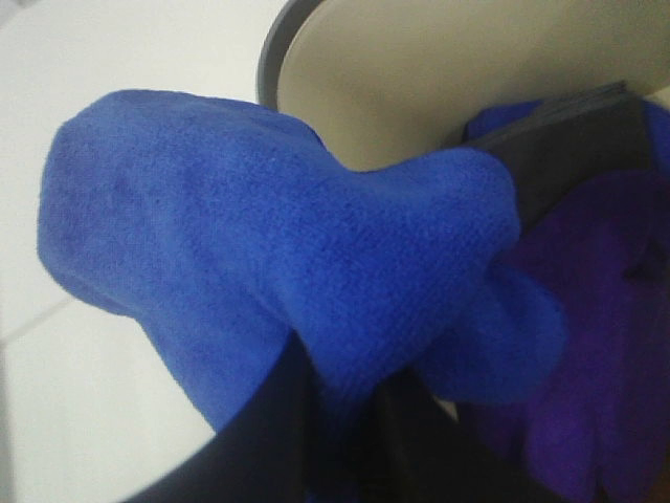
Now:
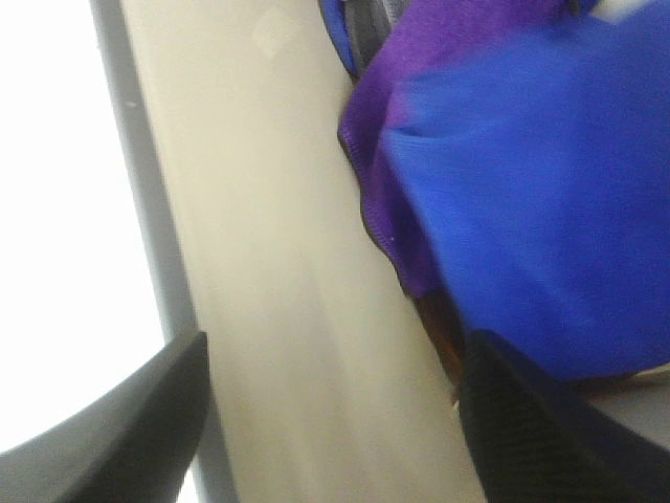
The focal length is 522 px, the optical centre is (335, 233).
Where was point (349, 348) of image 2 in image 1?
out of view
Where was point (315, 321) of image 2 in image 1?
out of view
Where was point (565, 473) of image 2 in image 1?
on the gripper
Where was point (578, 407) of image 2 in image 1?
on the gripper
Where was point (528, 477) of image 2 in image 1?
on the gripper
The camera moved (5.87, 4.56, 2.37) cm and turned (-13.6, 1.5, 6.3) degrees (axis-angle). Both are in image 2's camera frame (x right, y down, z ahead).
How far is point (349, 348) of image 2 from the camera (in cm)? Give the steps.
Match in image 1: out of view, so can't triangulate
Depth: about 23.6 cm
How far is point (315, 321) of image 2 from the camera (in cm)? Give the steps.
Match in image 1: out of view, so can't triangulate
Depth: about 22.2 cm
